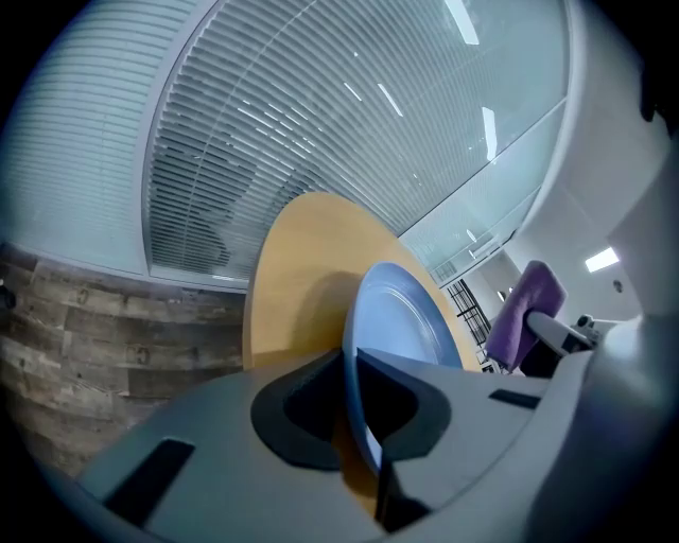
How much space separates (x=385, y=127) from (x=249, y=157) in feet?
1.249

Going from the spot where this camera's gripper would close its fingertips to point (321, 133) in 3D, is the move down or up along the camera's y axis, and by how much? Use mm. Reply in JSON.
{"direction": "up", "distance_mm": 410}

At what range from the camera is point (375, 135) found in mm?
373

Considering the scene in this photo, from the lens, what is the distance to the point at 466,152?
462mm

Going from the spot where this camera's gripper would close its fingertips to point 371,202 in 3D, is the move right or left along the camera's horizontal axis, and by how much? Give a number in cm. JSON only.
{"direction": "right", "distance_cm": 11.2}

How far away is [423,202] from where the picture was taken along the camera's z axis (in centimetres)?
66.1

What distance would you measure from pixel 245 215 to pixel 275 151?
231mm

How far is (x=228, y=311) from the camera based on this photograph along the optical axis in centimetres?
69.8

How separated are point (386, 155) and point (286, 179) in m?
0.320

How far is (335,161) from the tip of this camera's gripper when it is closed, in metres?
0.484

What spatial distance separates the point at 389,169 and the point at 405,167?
0.216 feet

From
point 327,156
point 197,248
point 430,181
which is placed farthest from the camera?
point 430,181

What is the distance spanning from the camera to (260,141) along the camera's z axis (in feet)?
1.014

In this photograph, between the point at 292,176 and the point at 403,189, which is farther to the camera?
the point at 403,189

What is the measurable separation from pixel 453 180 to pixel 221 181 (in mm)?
889

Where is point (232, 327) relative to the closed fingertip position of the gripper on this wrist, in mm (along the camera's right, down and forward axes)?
(-538, 225, 567)

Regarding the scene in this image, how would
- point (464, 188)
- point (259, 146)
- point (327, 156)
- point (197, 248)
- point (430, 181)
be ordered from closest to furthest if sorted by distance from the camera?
point (259, 146) → point (327, 156) → point (197, 248) → point (430, 181) → point (464, 188)

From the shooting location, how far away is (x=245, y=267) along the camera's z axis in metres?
0.666

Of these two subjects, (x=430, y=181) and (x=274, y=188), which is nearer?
(x=274, y=188)

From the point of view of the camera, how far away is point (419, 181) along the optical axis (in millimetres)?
555

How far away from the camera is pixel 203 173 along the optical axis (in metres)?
0.309

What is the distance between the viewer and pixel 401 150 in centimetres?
42.9

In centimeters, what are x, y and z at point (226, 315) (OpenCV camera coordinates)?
(-56.4, 22.2, 67.9)

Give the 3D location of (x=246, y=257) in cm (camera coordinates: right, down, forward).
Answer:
(-39.7, -5.7, 61.8)

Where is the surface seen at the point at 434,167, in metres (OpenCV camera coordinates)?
(0.362, -0.403, 0.507)

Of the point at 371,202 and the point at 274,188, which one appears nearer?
the point at 274,188

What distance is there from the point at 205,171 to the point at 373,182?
0.520 meters
